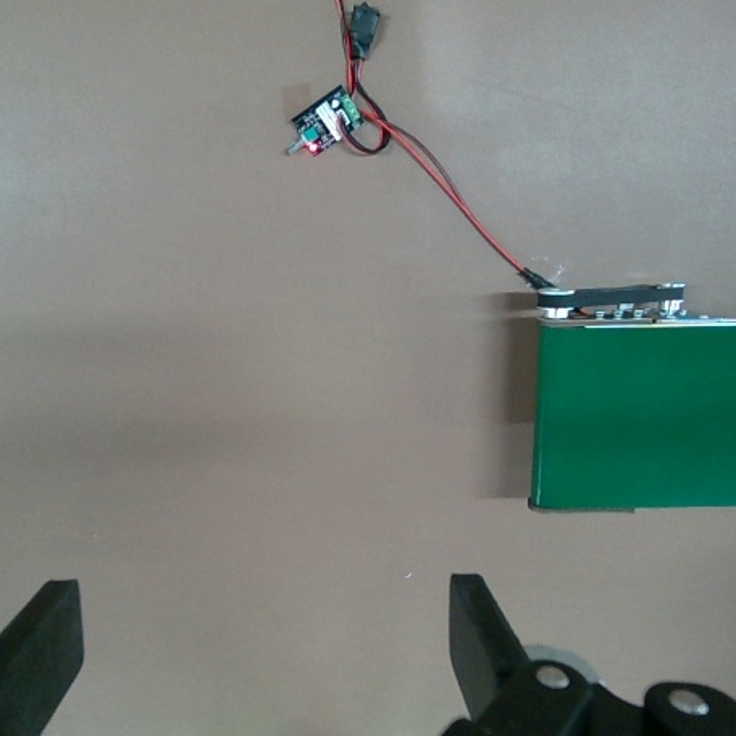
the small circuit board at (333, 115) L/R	Right
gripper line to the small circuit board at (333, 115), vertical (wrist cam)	Up by 22.5 centimetres
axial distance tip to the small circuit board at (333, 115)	35.9 centimetres
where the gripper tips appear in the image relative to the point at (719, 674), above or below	Above
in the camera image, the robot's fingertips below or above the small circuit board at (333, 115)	Below
